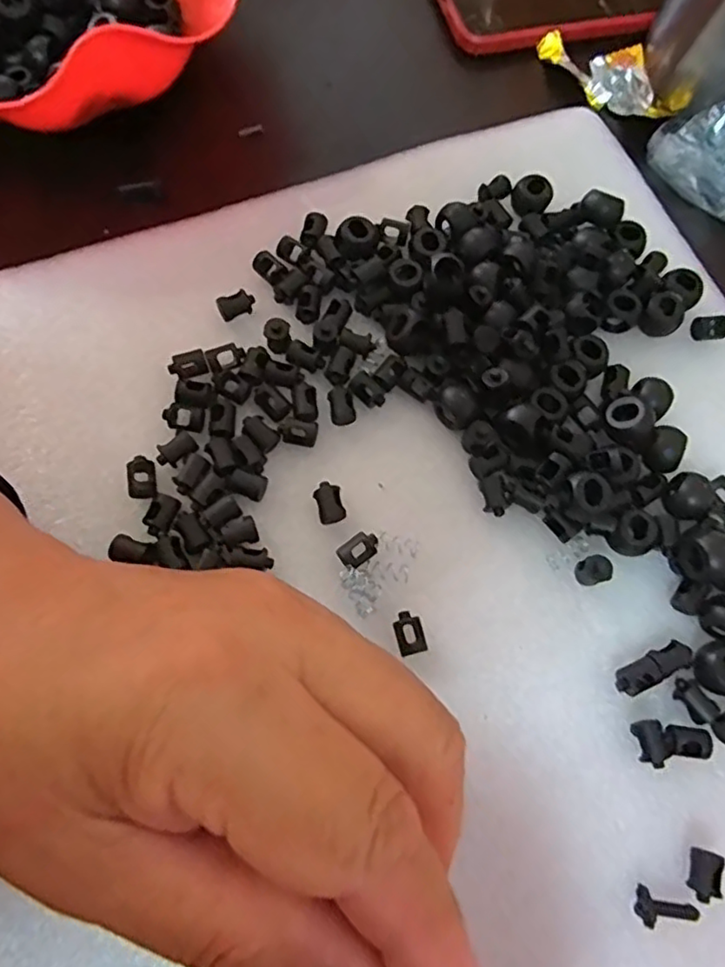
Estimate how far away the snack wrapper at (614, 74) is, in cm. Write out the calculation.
Edge pixels: (537, 46), (690, 100)
Actual span ≈ 8.2 cm
Apparent span = sqrt((690 - 537)^2 + (100 - 46)^2) = 162 px
Focal length ≈ 620 px
Depth = focal length * actual span / apparent span = 620 * 8.2 / 162 = 31.4 cm
